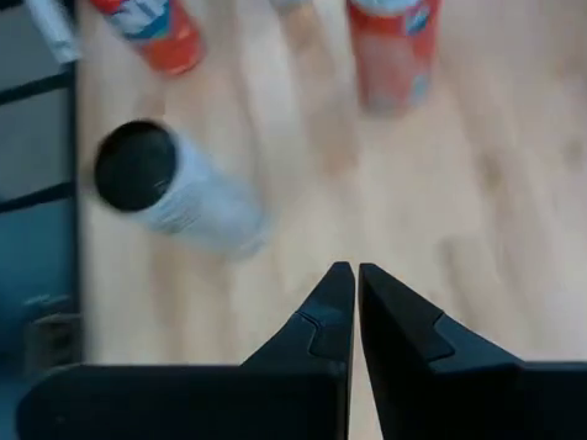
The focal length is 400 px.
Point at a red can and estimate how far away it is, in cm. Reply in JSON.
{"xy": [391, 20], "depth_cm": 25.3}
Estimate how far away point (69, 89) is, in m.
0.44
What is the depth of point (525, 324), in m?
0.30
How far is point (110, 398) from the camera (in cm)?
3.4
